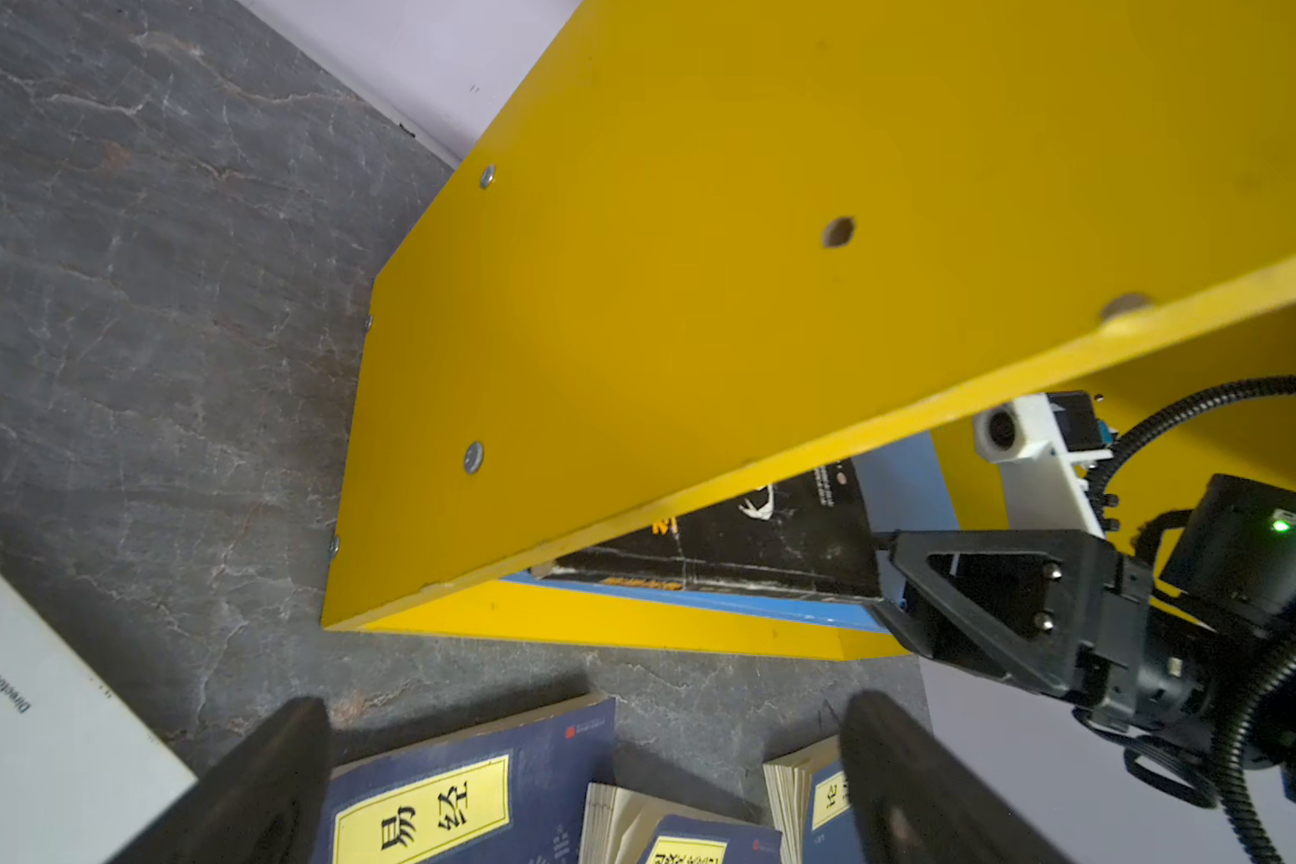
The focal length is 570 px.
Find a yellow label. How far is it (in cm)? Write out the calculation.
Pixel: (411, 823)
Edges: (332, 858), (508, 780)
Apparent span = sqrt((508 - 332)**2 + (858 - 780)**2) = 193 px
Physical span ~ 8.8 cm
Depth = focal length * physical span / apparent span = 570 * 8.8 / 193 = 26.0 cm
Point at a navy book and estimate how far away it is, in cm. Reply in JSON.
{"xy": [808, 788], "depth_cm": 42.1}
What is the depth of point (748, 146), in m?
0.131
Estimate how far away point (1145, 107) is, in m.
0.076
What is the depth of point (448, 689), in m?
0.304
